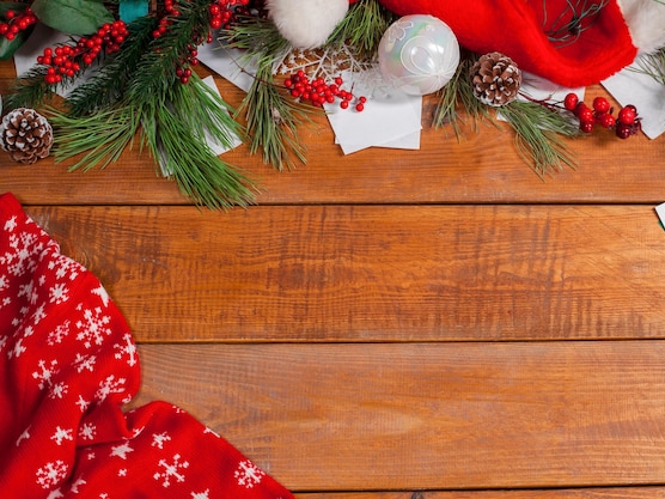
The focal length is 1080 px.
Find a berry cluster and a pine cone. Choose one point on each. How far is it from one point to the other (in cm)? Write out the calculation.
Berry cluster: at (81, 52), depth ≈ 104.9 cm
Pine cone: at (495, 79), depth ≈ 102.8 cm
Gap across the image ≈ 40.1 cm
Depth gap = 104.9 - 102.8 = 2.1 cm
Distance = sqrt(gap across the image^2 + depth gap^2) = sqrt(40.1^2 + 2.1^2) = 40.2 cm
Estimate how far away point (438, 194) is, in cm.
105.3
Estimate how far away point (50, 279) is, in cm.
101.2
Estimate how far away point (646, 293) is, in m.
1.041
